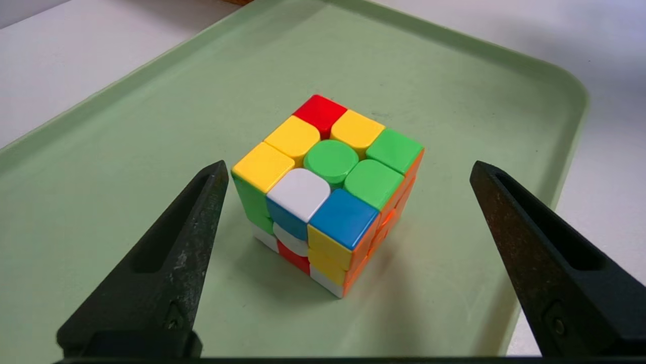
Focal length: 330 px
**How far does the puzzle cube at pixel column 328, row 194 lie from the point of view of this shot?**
4.5 inches

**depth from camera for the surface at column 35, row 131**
7.5 inches

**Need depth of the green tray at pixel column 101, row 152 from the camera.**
7.7 inches

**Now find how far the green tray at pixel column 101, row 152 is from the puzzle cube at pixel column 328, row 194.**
6.3 inches

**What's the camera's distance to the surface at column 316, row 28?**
11.0 inches

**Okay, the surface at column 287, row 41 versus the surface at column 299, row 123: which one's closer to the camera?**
the surface at column 299, row 123

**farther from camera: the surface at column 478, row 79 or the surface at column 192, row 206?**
the surface at column 478, row 79

